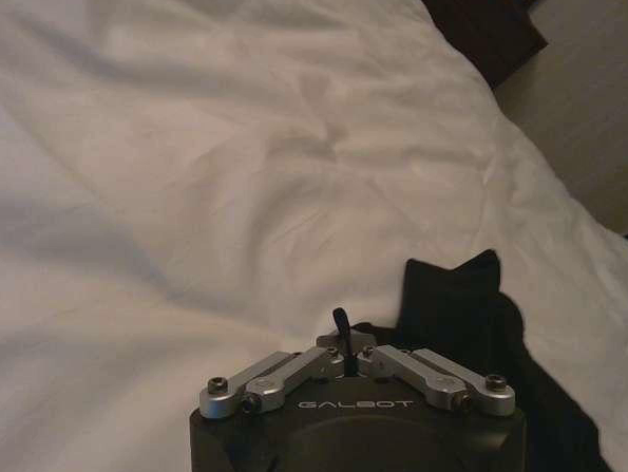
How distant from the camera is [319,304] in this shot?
232 mm

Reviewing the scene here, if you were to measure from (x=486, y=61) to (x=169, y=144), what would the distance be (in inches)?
109.03

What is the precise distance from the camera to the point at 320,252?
255 mm

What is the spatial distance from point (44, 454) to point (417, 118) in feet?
1.74

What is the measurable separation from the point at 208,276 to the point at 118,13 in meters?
0.17

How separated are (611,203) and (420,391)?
11.965ft

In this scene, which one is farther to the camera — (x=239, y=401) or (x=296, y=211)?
(x=296, y=211)

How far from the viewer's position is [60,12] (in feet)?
0.72

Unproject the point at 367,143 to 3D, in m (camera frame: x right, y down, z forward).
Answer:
(0.054, -0.092, 0.415)

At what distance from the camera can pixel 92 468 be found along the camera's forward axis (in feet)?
0.42

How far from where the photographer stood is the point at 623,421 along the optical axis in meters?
0.47

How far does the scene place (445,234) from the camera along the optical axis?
397 millimetres

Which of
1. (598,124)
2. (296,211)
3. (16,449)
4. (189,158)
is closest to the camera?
(16,449)

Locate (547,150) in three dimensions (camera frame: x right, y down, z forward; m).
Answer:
(1.712, -0.626, 3.028)

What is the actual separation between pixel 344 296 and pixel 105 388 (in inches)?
5.45

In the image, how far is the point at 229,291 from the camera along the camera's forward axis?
0.20 m

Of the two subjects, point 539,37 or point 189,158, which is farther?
point 539,37

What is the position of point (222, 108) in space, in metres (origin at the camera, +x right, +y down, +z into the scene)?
(-0.061, -0.085, 0.280)

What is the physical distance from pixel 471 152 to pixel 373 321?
46.9 centimetres

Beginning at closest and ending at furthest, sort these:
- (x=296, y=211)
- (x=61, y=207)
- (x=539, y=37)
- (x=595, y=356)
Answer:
(x=61, y=207), (x=296, y=211), (x=595, y=356), (x=539, y=37)

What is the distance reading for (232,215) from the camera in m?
0.23

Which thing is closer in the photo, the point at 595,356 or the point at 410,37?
the point at 595,356

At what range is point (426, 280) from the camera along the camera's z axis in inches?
11.41
